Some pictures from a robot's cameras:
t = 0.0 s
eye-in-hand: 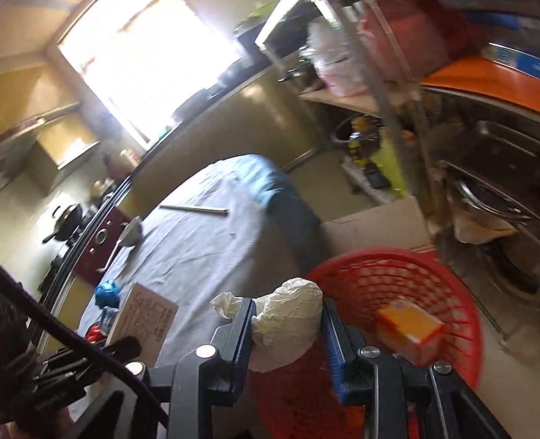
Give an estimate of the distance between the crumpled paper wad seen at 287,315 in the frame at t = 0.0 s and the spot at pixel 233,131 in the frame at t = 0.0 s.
161.2 centimetres
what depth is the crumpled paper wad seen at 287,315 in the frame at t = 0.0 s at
10.1 centimetres
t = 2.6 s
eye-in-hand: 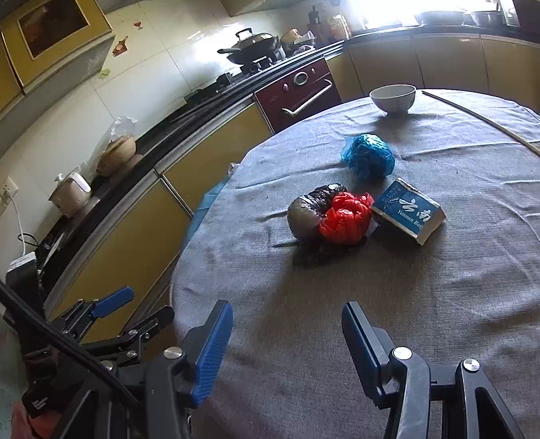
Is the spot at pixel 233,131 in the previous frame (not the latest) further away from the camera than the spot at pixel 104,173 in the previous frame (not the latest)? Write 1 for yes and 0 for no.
0
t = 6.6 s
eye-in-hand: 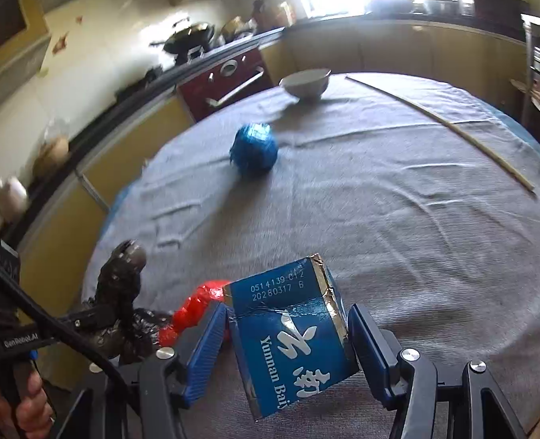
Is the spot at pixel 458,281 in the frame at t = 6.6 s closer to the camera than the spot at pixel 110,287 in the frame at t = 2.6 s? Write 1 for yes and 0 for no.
1
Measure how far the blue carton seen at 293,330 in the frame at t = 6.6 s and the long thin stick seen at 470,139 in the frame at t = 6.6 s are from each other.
37.5 centimetres
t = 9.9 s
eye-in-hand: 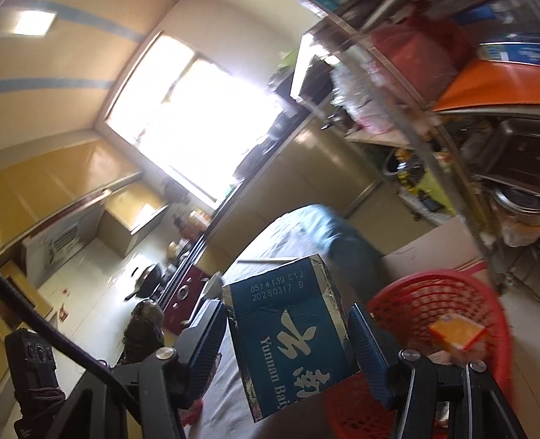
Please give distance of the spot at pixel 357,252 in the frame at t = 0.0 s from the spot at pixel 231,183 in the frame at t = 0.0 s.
30.2 centimetres
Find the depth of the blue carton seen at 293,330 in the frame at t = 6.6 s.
10.4 centimetres
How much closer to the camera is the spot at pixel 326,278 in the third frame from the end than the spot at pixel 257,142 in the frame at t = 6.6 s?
5.2 centimetres
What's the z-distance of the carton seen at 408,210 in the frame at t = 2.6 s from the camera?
23.0 centimetres
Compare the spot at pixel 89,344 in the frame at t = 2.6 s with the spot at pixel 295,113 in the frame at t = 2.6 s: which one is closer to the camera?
The spot at pixel 89,344 in the frame at t = 2.6 s
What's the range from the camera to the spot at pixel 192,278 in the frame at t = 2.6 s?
37.5 centimetres
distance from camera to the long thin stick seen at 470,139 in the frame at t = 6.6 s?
26.4 centimetres
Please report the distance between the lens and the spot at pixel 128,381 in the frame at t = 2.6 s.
6.3 centimetres
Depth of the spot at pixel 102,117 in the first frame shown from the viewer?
177.9 centimetres
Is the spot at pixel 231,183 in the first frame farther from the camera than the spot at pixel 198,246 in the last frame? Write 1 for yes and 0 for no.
0
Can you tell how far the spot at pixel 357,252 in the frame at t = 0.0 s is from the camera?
28.1 centimetres
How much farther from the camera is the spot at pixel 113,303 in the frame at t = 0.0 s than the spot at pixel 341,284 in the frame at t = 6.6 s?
28.9 centimetres
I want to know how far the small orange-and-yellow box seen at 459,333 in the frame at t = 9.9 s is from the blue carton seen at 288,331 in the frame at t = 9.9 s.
25.7 centimetres
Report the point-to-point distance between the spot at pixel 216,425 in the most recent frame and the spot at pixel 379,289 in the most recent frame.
37.5 centimetres
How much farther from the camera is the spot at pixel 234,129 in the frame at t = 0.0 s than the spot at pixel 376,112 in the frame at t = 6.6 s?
116.3 centimetres
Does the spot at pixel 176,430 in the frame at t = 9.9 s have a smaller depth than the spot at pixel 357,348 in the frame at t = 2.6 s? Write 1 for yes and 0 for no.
1
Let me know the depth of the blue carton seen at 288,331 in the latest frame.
10.5 centimetres
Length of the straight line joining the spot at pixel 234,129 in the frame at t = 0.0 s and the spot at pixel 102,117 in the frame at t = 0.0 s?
141.8 centimetres
